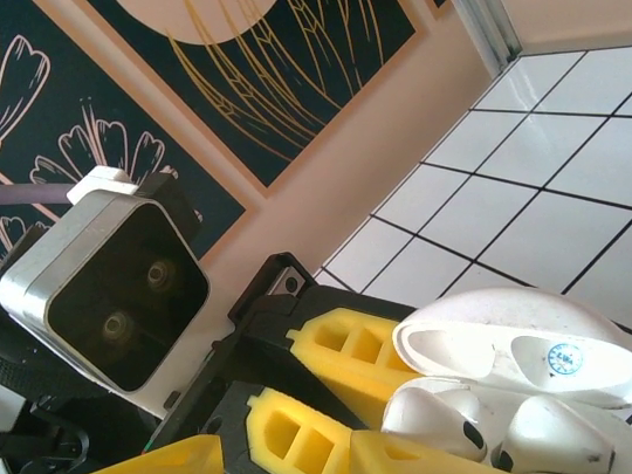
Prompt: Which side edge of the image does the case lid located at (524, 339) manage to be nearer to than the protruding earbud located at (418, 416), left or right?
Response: right

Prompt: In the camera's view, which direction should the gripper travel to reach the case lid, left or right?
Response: right

